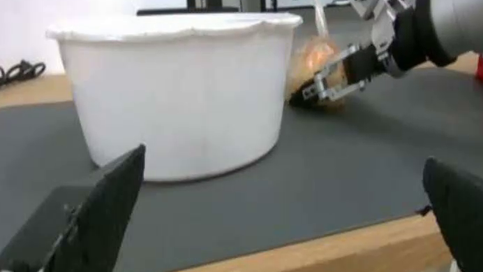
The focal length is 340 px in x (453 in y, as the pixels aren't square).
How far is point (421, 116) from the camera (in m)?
0.439
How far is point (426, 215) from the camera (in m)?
0.255
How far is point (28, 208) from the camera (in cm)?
25.5
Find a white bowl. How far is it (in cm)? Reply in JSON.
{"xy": [188, 87], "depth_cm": 25.0}
